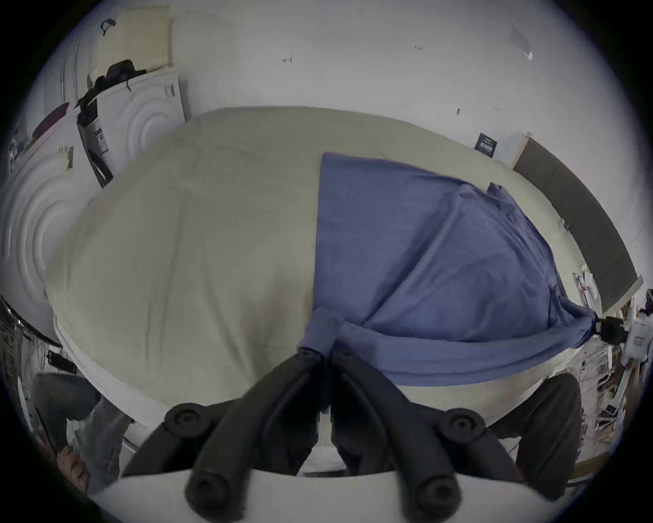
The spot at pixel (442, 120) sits 0.795 m from the camera.
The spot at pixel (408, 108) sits 0.783 m from the camera.
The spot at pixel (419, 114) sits 0.799 m from the camera.
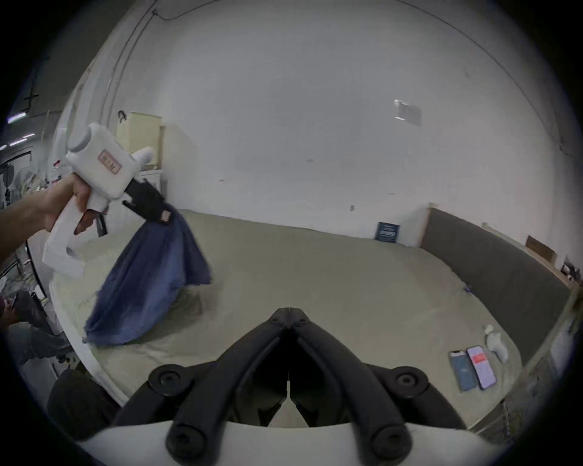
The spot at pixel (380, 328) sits 0.405 m from the camera.
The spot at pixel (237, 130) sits 1.074 m from the camera.
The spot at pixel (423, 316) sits 0.431 m from the camera.
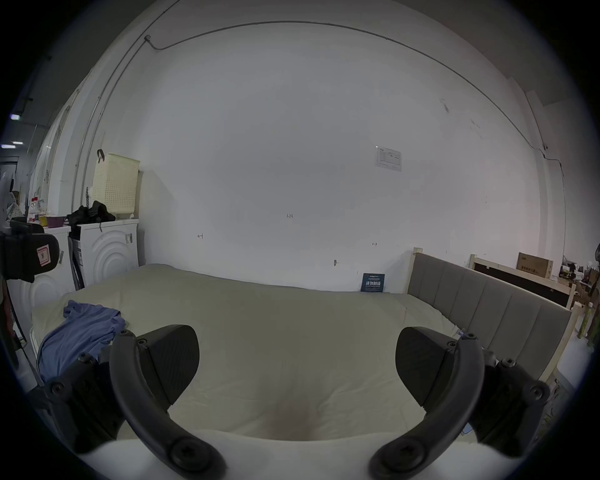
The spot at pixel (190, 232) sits 1.182 m from the camera.
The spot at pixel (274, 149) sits 1.119 m from the camera.
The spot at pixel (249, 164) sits 1.129 m from the camera.
